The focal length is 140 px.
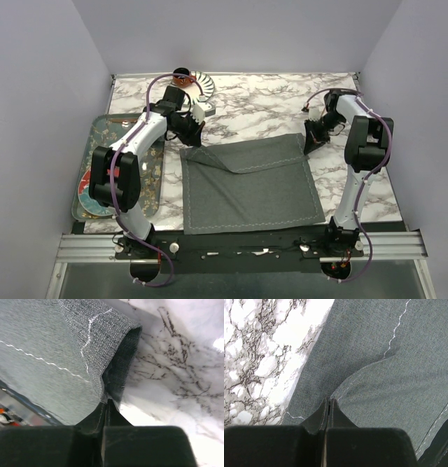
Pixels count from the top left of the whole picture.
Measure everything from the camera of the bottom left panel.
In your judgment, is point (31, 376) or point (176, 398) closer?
point (176, 398)

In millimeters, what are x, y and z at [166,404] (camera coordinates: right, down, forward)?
(54, 21, 137)

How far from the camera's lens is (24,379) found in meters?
0.32

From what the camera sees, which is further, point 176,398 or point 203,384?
point 176,398

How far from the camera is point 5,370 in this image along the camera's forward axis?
34.5cm

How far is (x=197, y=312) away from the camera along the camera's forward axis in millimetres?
76

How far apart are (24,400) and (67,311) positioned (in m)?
0.48

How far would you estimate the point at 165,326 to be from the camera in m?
0.09

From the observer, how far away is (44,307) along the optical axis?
0.432ft

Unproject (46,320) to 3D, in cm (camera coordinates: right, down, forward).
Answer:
(-6.9, -6.6, 14.2)

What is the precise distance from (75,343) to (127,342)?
6.5cm

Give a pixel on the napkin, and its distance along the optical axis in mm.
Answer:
[42,341], 172 mm

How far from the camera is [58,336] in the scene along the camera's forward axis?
15.0cm

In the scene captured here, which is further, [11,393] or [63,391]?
[11,393]

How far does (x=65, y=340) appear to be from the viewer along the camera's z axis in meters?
0.15

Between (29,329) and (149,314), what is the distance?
152 mm

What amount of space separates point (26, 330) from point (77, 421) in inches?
8.62

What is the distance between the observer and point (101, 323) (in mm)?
92

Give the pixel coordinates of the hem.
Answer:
(35,356)
